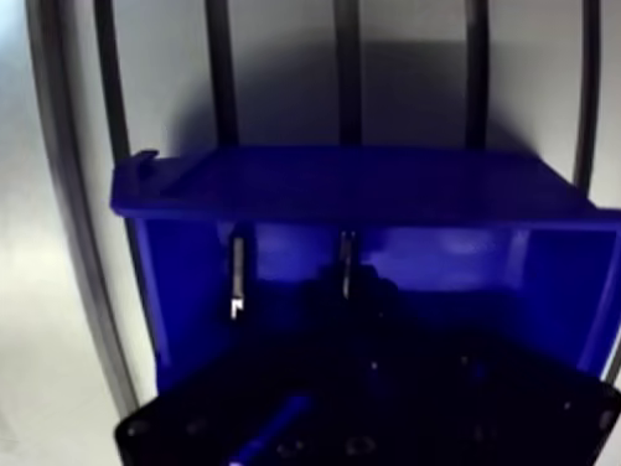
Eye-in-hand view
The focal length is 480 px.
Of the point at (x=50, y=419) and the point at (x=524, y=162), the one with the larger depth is the point at (x=50, y=419).
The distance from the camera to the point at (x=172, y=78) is 18 cm.
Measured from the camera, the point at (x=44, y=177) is 19 cm away.
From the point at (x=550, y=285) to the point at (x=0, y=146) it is 24 cm.
